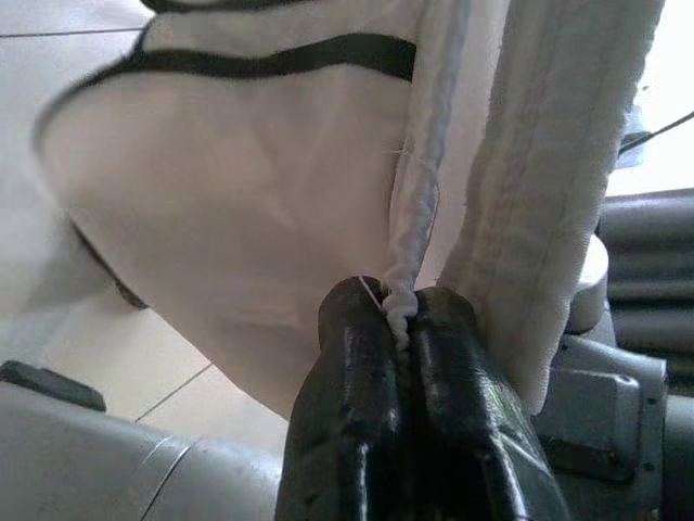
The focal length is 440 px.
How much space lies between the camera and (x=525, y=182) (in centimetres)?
8.4

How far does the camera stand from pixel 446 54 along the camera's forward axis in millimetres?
89

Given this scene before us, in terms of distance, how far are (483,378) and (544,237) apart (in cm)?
3.4

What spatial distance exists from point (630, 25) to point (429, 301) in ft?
0.19

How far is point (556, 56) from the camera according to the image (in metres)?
0.08

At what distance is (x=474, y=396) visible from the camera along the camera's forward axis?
61 millimetres

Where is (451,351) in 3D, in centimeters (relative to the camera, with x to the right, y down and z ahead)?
(1.5, 1.3, 6.7)

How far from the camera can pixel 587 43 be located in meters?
0.08

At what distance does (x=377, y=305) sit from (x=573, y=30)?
0.192ft

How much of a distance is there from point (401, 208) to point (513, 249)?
0.02m

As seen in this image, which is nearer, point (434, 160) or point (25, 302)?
point (434, 160)

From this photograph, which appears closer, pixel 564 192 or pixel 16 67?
pixel 564 192

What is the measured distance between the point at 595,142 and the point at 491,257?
0.03m

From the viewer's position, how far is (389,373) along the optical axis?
0.213 feet

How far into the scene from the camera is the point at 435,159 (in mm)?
93

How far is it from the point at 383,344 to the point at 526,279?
3.3 cm

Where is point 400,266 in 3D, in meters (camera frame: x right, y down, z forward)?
(0.009, 0.001, 0.087)

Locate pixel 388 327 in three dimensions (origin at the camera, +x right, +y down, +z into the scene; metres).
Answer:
(0.006, 0.011, 0.075)

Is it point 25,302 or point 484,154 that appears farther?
point 25,302

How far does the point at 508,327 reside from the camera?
8.5cm

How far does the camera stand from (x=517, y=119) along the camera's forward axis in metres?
0.08
